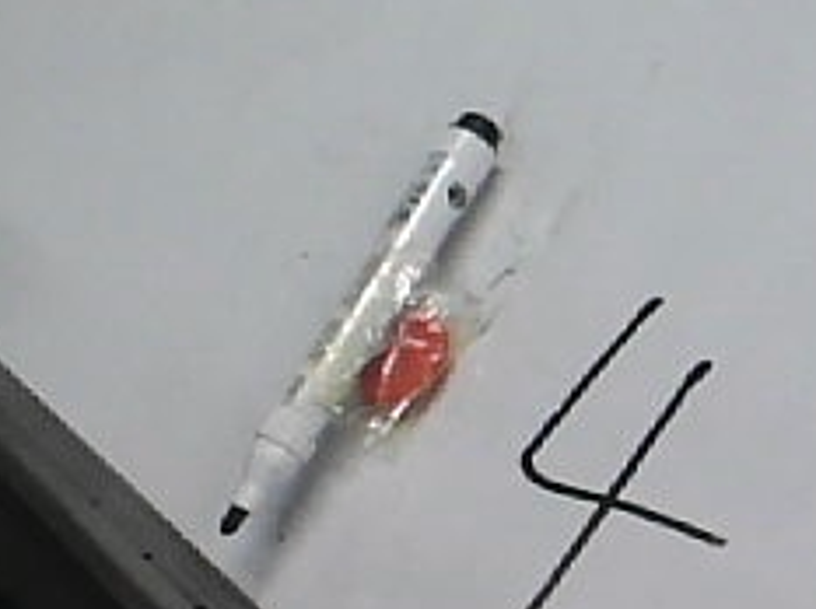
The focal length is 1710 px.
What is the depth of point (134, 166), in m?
0.58
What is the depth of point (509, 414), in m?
0.43
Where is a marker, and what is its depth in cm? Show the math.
Pixel: (457, 173)
Opposite edges: (228, 533), (487, 121)
Span in the image = sqrt((487 - 228)**2 + (533 - 121)**2) = 487 px
True span ~ 13.5 cm
Depth = focal length * true span / span in the image = 1710 * 13.5 / 487 = 47.4 cm
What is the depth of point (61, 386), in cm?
54.3
